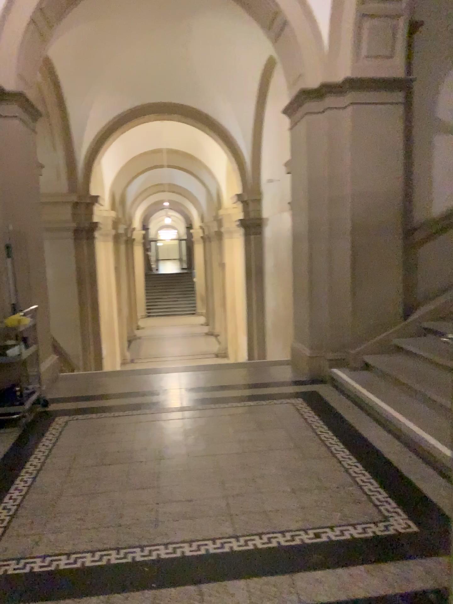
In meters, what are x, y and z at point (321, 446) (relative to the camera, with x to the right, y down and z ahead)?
(0.68, 1.06, 3.60)

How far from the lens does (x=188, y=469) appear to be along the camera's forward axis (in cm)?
328

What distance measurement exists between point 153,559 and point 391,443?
2001 mm

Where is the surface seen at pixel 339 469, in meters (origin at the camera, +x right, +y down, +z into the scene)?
(0.73, 1.09, 3.21)

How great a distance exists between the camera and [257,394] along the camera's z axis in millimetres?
4902

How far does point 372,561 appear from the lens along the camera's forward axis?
2.29m

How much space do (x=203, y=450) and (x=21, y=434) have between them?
60.6 inches

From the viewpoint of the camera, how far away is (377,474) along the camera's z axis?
313 centimetres

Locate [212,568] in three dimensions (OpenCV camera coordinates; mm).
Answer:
(-69, 1219, 2260)

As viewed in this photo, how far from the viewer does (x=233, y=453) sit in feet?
11.6

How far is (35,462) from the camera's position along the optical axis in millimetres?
3469

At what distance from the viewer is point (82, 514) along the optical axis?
9.10 ft

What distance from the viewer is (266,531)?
2.55m

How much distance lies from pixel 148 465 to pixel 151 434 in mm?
564

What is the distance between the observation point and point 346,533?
2.50m
